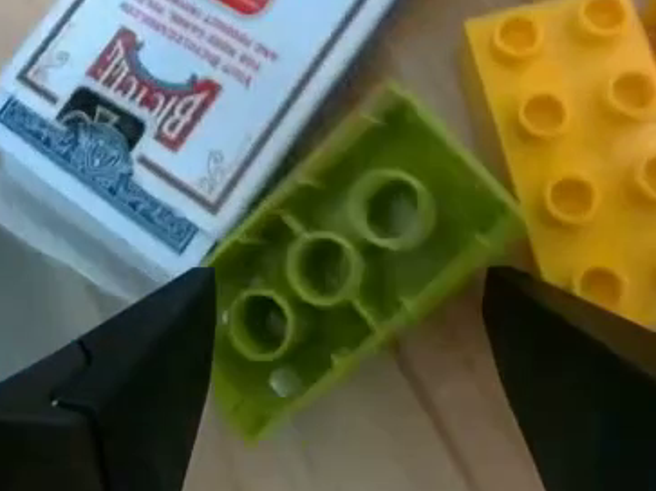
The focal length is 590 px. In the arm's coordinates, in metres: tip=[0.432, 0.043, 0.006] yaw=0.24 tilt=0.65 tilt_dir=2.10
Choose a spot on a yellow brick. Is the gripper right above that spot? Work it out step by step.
Yellow brick: pixel (561, 82)
Spot straight below the gripper: (359, 295)
Offset right in the picture ≈ 0.039 m
Offset up in the picture ≈ 0.038 m
Picture right, in the arm's axes = (cos(yaw), sin(yaw)) = (cos(0.24), sin(0.24)) = (0.971, 0.238)
Picture up, in the arm's axes = (-sin(yaw), cos(yaw)) = (-0.238, 0.971)
Move = offset right × picture right + offset up × picture up = 0.039 × (0.971, 0.238) + 0.038 × (-0.238, 0.971) = (0.029, 0.046) m
New position = tip + move = (0.432, 0.043) + (0.029, 0.046) = (0.461, 0.089) m
Length of the move = √(0.029² + 0.046²) = 0.054 m
Lined up (within 0.02 m)? 0.054 ≥ 0.02, so no
